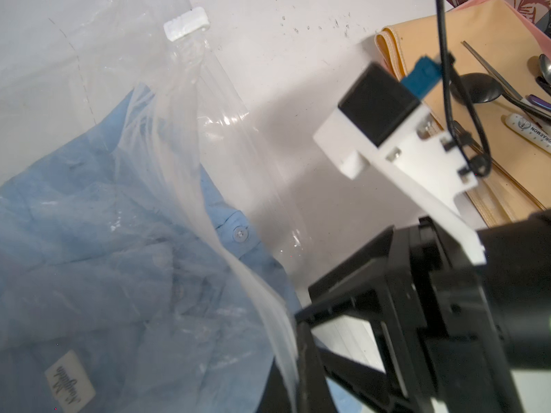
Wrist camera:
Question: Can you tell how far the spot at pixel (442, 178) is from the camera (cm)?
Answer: around 12cm

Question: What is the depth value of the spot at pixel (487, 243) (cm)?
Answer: around 10cm

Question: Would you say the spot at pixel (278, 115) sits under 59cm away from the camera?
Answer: yes

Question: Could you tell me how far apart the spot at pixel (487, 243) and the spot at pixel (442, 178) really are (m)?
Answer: around 0.04m

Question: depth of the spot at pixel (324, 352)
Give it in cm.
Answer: around 14cm

